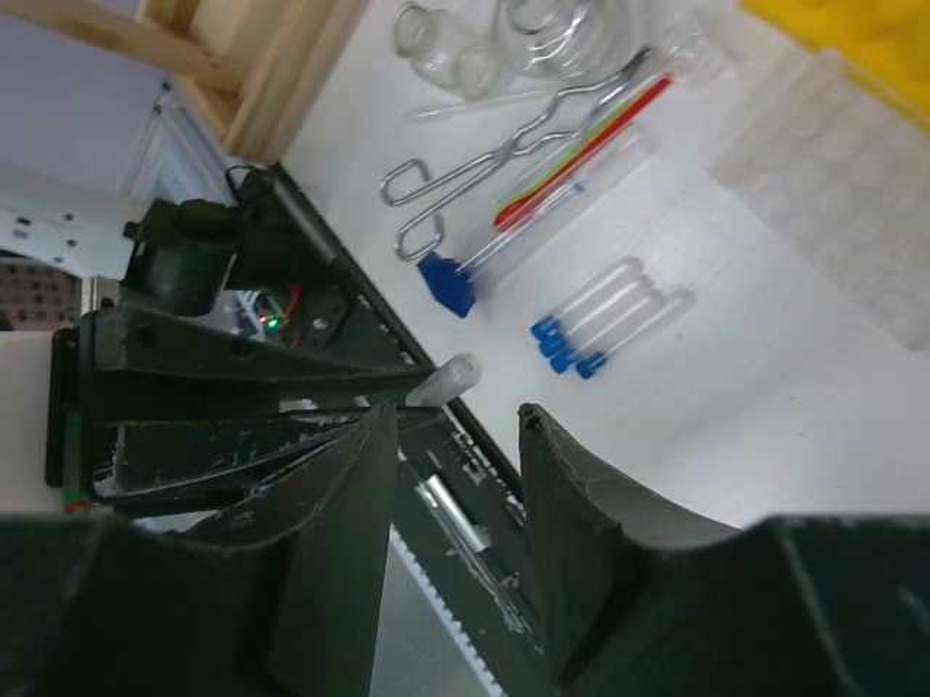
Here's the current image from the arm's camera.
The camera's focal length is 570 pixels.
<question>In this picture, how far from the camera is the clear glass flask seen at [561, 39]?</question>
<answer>34 cm</answer>
